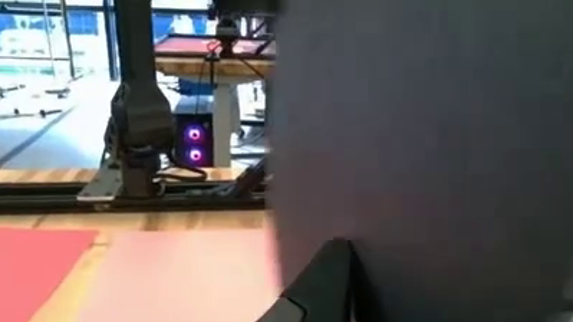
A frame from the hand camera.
Answer this for the image: pixel <88, 118> closer to the camera than pixel <122, 190>?
(A) No (B) Yes
A
Estimate the true distance between pixel <122, 190> and pixel <239, 282>.
(A) 27 cm (B) 53 cm
A
From the camera, how far is pixel <211, 76>?
(A) 633 cm (B) 213 cm (C) 1092 cm (D) 367 cm
B
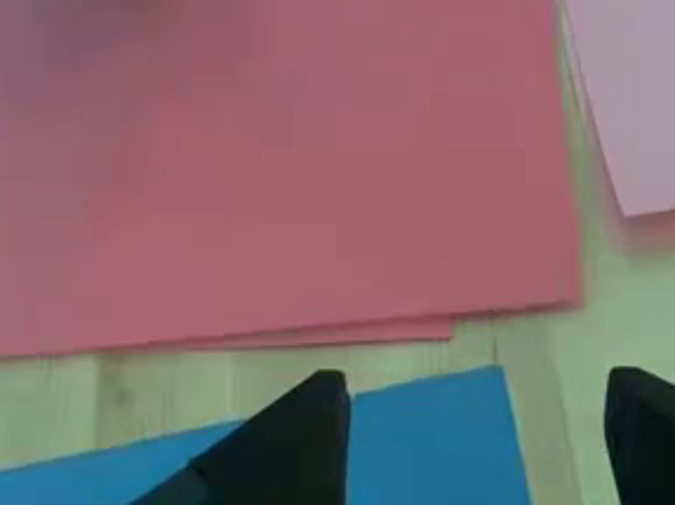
Answer this for the image: pixel <90, 182> closer to the camera than pixel <655, 120>?
(A) No (B) Yes
A
Estimate the true distance between pixel <34, 485> and pixel <662, 130>.
(A) 20 cm (B) 13 cm
A
From the camera, how far is pixel <34, 485>?
(A) 86 cm (B) 169 cm (C) 22 cm (D) 44 cm
C
